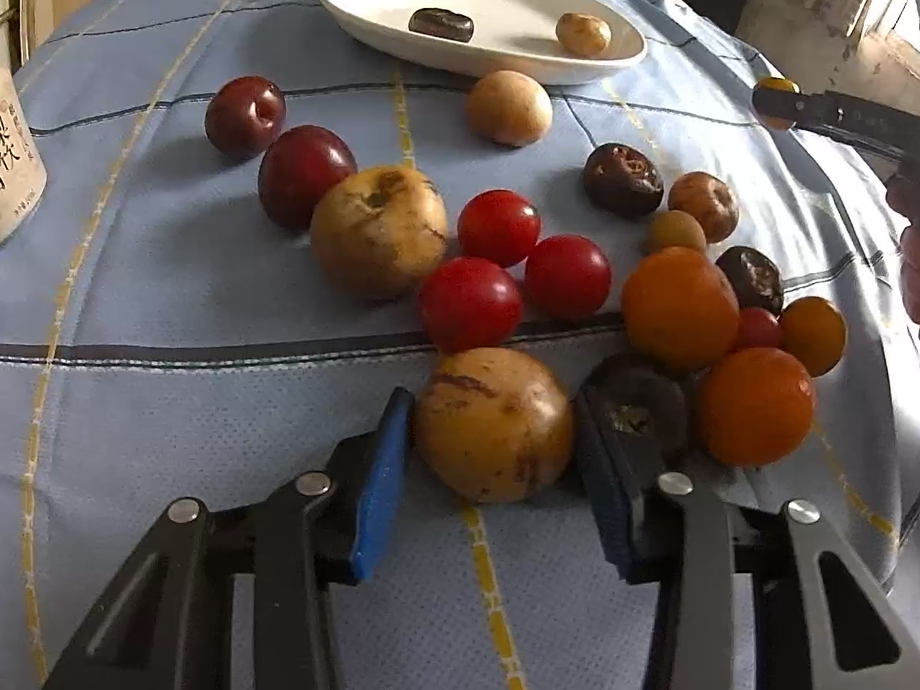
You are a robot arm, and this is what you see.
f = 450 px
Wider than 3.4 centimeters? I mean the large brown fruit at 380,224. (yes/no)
yes
